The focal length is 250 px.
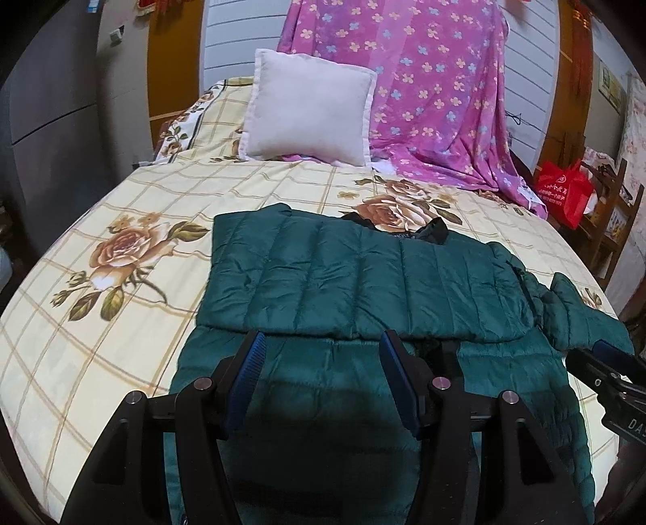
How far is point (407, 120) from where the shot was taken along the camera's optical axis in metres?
0.77

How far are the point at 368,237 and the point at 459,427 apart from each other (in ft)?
0.83

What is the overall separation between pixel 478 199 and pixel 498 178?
1.072ft

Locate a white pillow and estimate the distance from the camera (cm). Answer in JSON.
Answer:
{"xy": [307, 109], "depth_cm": 61.1}

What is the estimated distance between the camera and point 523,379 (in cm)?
18.0

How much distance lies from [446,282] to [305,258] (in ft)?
0.52

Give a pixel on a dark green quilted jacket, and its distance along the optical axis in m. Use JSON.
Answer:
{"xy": [363, 275], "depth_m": 0.243}

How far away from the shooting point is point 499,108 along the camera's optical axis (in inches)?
24.11

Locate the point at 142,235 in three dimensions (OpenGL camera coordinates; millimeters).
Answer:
(-314, 61, -345)

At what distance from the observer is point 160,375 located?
187mm

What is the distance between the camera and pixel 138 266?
0.955 feet

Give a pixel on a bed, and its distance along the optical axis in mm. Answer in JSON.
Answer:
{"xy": [121, 194], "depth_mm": 419}

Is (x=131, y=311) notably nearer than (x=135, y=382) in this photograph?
No

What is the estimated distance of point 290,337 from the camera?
207 mm

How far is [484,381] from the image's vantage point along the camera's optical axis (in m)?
0.18

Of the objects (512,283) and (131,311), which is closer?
(131,311)

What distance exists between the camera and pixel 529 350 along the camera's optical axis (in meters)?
0.21

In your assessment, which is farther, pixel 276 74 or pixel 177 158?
pixel 177 158

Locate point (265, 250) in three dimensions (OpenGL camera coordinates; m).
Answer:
(-0.061, 0.021, -0.258)

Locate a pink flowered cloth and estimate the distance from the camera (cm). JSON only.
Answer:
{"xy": [436, 81], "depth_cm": 65.3}

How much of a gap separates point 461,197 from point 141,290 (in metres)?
0.74
